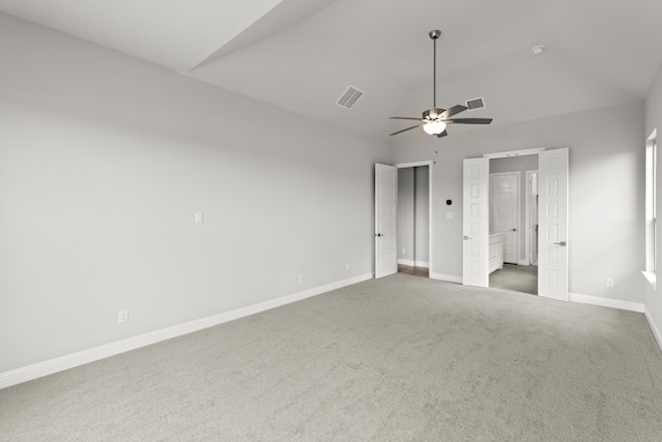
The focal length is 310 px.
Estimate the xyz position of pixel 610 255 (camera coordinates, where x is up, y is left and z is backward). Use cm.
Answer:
(-48, -399, -438)

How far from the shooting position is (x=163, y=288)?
351 centimetres

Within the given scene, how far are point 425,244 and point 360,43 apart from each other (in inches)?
201

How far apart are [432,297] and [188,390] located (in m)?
3.66

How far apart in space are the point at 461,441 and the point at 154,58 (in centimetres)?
424

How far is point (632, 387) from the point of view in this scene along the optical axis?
242 centimetres

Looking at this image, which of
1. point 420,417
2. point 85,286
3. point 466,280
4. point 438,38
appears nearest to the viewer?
point 420,417

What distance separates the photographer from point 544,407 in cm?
219

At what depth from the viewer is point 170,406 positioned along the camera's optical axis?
231cm

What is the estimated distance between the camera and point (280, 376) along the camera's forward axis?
2.70 meters

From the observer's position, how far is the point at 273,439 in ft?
6.48

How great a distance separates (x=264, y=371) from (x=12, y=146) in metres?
2.79

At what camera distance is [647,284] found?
396 cm

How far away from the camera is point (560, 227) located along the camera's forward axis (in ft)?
15.5

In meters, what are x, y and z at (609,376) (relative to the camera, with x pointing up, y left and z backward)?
(-1.29, -2.32, -2.58)

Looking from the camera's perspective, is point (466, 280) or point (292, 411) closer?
point (292, 411)

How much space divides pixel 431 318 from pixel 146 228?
3487 mm

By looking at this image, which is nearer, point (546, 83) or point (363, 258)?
point (546, 83)

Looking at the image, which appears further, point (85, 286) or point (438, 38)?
point (438, 38)

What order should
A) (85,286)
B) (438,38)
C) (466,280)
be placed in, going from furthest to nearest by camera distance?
(466,280), (438,38), (85,286)

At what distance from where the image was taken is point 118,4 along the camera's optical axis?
2527mm

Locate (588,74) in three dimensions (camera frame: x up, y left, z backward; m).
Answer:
(1.94, -3.42, -4.03)

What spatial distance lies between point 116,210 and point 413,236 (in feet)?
20.6
